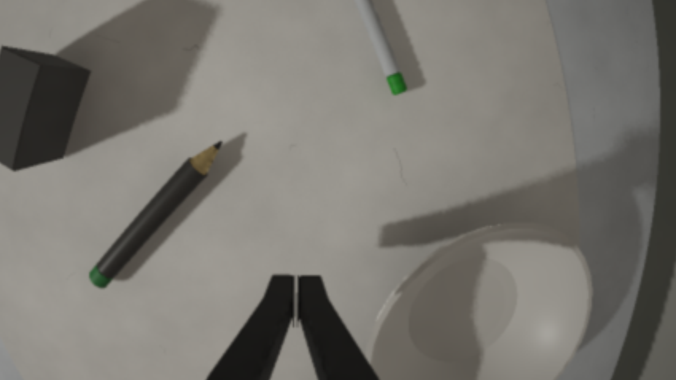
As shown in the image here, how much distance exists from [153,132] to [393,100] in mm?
120

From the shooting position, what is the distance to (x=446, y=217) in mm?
202

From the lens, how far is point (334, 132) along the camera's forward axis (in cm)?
18.6

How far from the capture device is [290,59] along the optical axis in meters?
0.176

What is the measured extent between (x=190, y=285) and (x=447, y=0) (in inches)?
7.92

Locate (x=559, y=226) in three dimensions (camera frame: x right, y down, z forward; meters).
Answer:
(0.135, 0.024, 0.212)

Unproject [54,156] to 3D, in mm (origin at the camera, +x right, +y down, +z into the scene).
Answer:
(-144, -15, 162)

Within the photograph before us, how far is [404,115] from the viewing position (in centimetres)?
18.8

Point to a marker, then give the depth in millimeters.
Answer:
(153, 215), 173 millimeters

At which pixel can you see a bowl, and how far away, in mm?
(482, 325), 215 mm

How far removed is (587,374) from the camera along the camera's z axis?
0.247 meters

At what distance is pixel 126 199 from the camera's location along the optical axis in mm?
182

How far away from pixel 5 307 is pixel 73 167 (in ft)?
0.409

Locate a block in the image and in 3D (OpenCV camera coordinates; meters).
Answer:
[31, 108], at (-0.129, -0.033, 0.126)

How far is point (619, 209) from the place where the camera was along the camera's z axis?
0.711ft

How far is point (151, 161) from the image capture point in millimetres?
179

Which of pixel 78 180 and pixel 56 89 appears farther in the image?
pixel 78 180

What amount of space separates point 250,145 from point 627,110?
0.234 m
